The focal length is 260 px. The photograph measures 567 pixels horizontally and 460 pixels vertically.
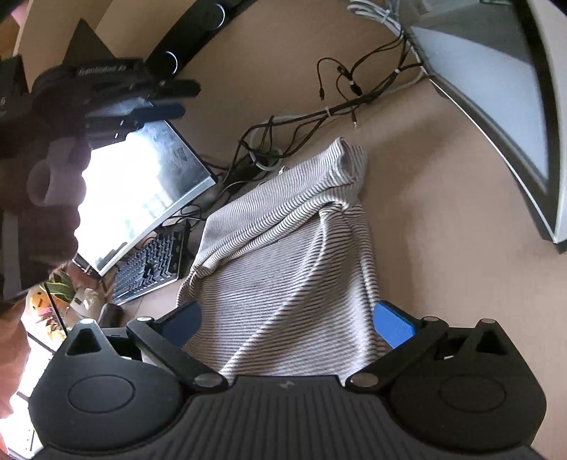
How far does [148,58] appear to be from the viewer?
17.13 inches

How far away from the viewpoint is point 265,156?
1.640ft

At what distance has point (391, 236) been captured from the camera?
0.754 ft

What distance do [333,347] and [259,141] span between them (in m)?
0.427

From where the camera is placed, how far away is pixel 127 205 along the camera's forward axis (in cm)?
51.0

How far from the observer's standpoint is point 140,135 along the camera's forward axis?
0.376 meters

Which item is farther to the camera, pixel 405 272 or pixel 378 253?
pixel 378 253

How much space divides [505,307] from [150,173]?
522 millimetres

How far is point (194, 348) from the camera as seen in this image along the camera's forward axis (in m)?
0.295

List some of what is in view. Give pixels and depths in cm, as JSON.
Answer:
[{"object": "tan desk", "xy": [443, 212], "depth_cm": 20.3}, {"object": "grey-and-white striped knit garment", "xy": [284, 248], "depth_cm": 31.1}]

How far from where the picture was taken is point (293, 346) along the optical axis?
21.4cm

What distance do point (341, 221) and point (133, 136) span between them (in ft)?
1.214

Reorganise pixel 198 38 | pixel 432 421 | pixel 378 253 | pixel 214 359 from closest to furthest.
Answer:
1. pixel 432 421
2. pixel 378 253
3. pixel 214 359
4. pixel 198 38

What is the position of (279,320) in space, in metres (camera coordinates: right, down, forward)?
(-0.003, 0.072, 0.227)

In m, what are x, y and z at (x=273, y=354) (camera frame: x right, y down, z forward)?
(-0.008, 0.103, 0.221)

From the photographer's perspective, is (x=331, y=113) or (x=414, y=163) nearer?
(x=414, y=163)

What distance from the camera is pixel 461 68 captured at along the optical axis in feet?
0.562

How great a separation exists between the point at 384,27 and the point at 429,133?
9.12 inches
